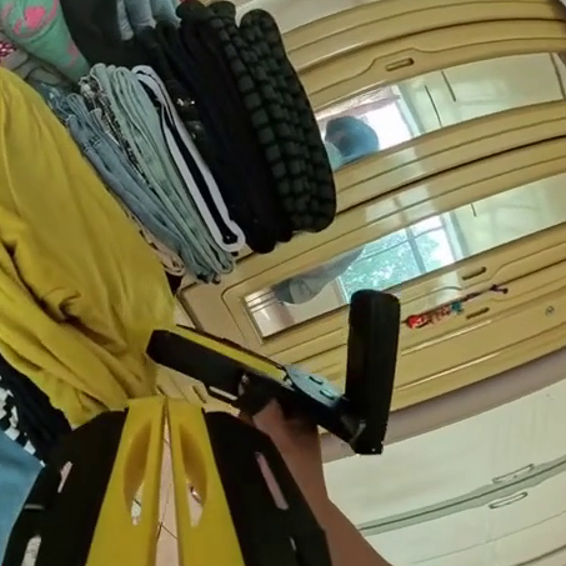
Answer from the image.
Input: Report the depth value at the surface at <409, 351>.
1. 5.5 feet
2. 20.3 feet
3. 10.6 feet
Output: 1
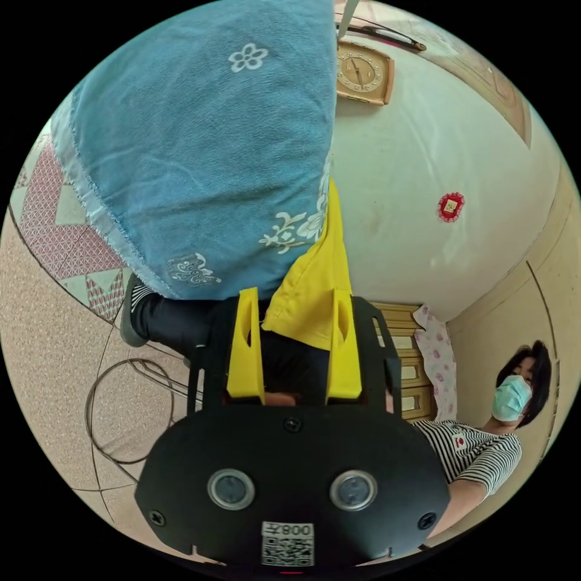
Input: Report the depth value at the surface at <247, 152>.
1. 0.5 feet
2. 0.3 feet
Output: 1
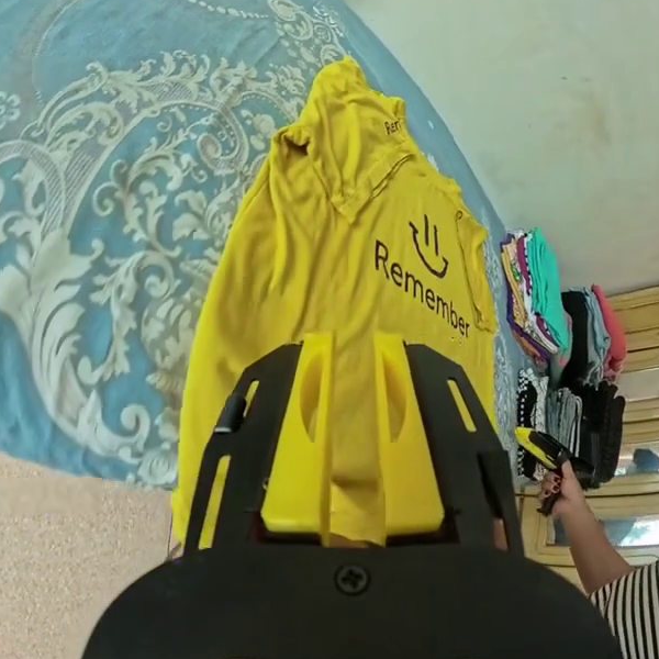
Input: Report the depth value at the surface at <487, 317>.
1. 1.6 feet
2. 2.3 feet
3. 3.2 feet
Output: 3
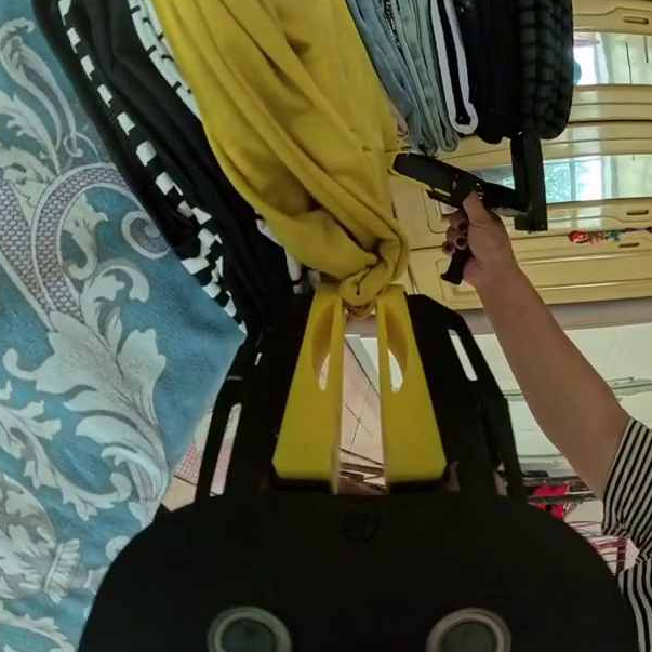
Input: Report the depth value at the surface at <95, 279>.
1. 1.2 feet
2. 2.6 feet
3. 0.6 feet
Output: 3
